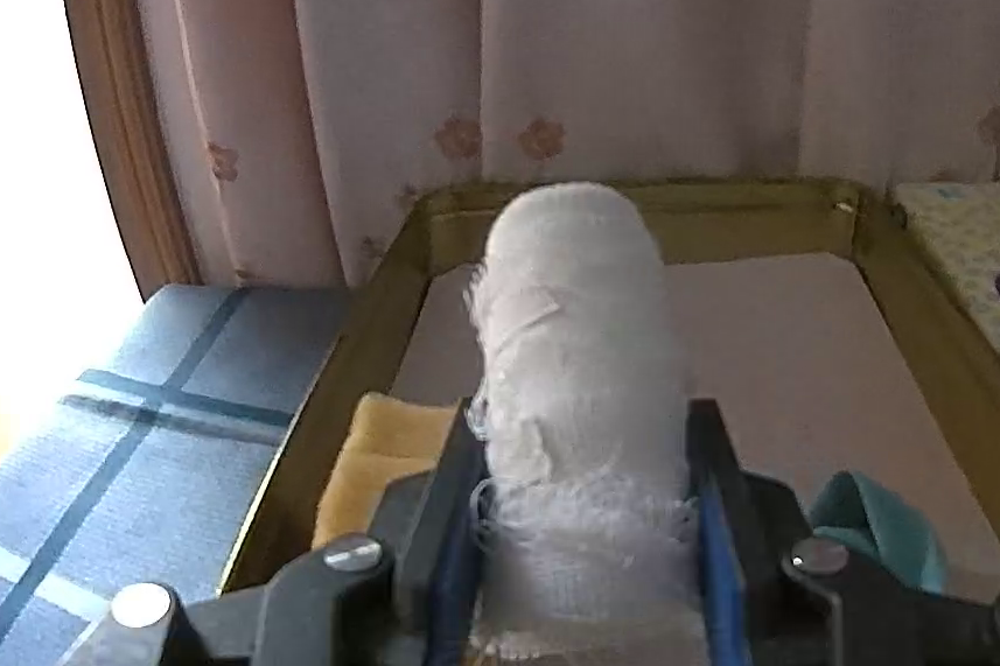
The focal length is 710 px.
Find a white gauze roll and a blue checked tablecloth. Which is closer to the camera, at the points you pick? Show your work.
White gauze roll: at (580, 366), depth ~ 10.7 cm
Blue checked tablecloth: at (61, 541), depth ~ 18.1 cm
Depths: 10.7 < 18.1
Closer: white gauze roll
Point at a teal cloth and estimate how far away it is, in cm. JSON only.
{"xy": [878, 524], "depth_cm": 15.4}
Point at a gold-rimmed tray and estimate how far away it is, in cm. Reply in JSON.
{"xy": [948, 355], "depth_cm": 21.5}
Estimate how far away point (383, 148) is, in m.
0.295
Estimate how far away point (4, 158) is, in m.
0.413
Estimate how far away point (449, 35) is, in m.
0.271
